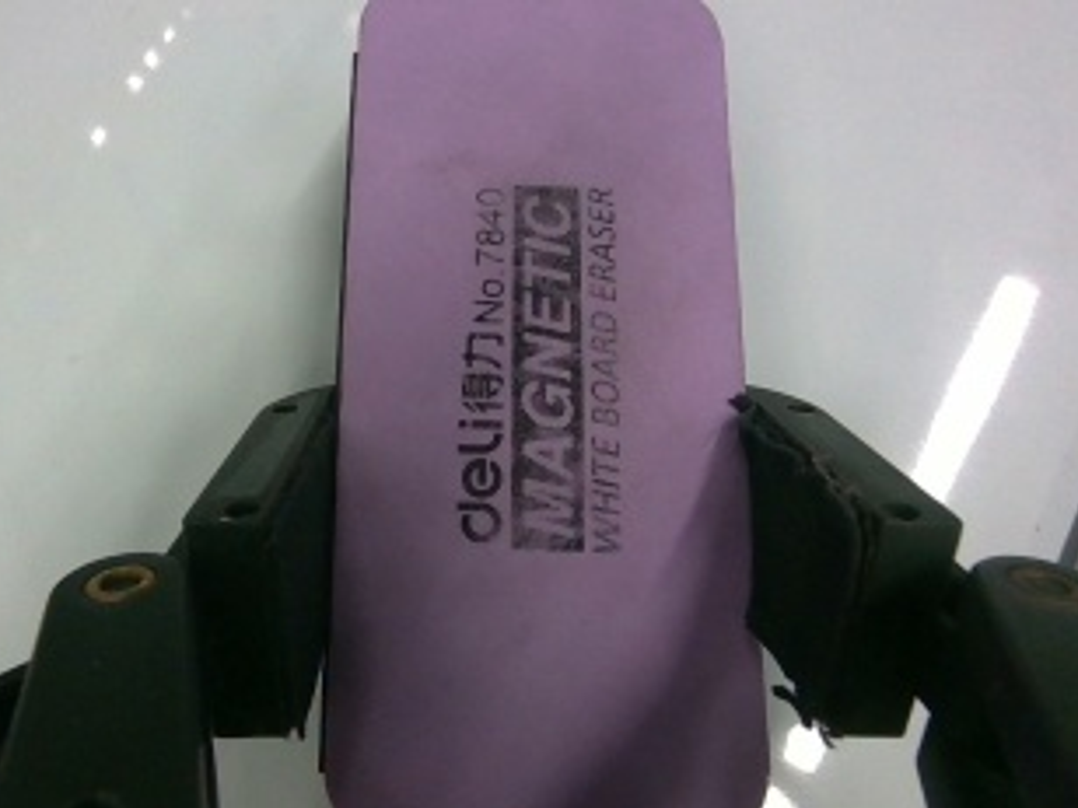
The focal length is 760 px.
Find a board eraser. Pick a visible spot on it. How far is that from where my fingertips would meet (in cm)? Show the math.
Where the fingertips would meet: at (531, 463), depth ≈ 11.2 cm
Board eraser: at (547, 690), depth ≈ 7.5 cm
Ahead = object depth − fingertip depth = 7.5 − 11.2 = -3.7 cm
Right of the fingertips ≈ -0.2 cm
Down from the fingertips ≈ 2.1 cm
Distance = √(ahead² + right² + down²) = √((-3.7)² + (-0.2)² + 2.1²) = 4.3 cm
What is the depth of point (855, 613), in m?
0.065
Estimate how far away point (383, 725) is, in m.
0.074
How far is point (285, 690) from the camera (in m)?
0.069
